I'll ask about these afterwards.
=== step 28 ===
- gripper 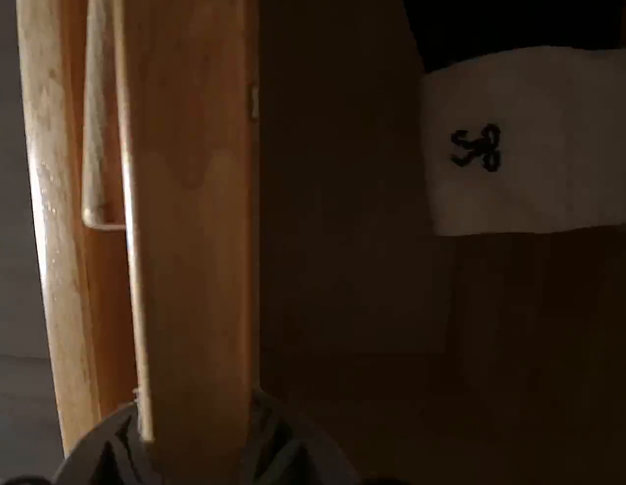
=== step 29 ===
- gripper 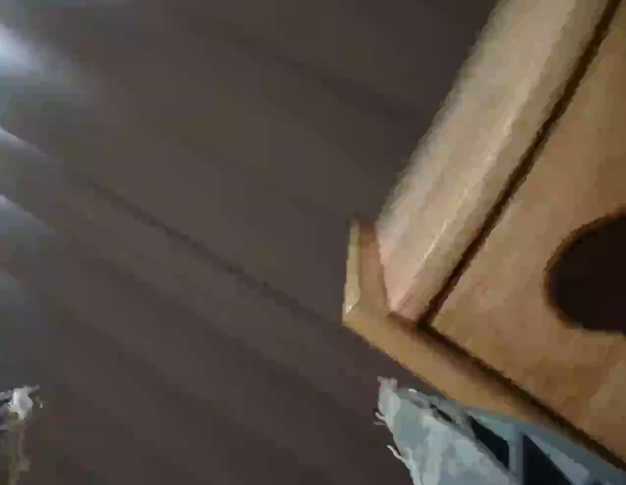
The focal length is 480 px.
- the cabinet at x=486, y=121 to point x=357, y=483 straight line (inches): 42.8
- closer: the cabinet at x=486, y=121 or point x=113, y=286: cabinet at x=486, y=121
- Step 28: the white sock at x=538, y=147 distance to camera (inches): 7.4
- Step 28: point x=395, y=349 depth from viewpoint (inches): 16.2
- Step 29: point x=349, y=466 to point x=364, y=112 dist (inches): 31.9
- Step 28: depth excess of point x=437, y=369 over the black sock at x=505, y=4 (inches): 7.5
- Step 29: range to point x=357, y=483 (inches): 44.4
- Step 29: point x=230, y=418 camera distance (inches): 45.0
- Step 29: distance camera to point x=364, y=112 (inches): 39.8
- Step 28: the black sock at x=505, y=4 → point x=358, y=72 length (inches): 6.9
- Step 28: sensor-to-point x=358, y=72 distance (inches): 14.3
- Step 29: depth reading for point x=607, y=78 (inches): 8.1
